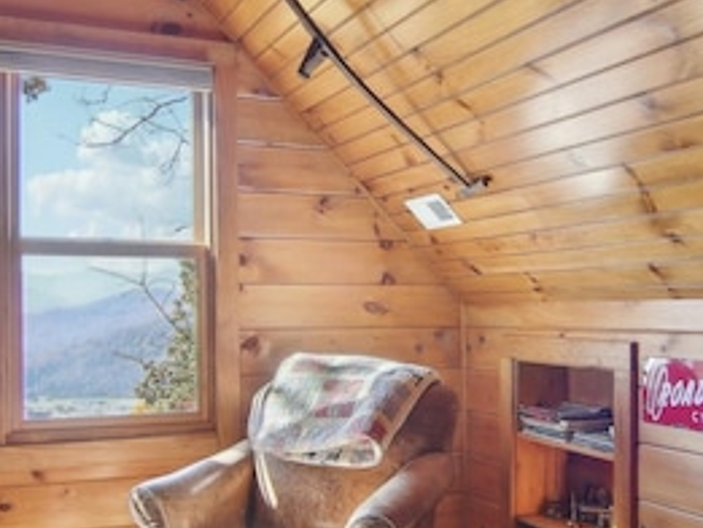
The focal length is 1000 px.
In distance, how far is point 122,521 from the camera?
3.47m

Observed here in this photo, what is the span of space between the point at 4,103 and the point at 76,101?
0.24m

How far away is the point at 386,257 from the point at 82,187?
112cm

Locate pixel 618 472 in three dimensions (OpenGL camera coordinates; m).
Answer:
(0.83, -0.65, -3.00)

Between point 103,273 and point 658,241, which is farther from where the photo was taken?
point 103,273

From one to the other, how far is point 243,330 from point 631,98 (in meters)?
1.85

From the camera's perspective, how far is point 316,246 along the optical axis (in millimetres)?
3756

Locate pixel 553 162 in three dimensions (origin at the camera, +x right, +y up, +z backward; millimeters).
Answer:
(549, 272, -2666)

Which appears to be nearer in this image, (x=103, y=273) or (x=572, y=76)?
(x=572, y=76)

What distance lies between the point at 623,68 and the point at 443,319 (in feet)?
6.19

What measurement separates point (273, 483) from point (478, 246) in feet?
3.49

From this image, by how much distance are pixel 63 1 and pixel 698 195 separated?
225cm

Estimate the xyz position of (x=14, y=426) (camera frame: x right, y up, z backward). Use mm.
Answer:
(-1098, -541, -3393)

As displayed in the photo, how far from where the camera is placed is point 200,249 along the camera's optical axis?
3676mm

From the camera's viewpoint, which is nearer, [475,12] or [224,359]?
[475,12]

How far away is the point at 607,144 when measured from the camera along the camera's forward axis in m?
2.43

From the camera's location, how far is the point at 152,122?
12.1ft

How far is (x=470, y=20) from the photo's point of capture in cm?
245

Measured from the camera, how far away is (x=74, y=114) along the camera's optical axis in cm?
358

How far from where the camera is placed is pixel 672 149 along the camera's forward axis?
2257 millimetres

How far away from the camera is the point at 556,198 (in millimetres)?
2787
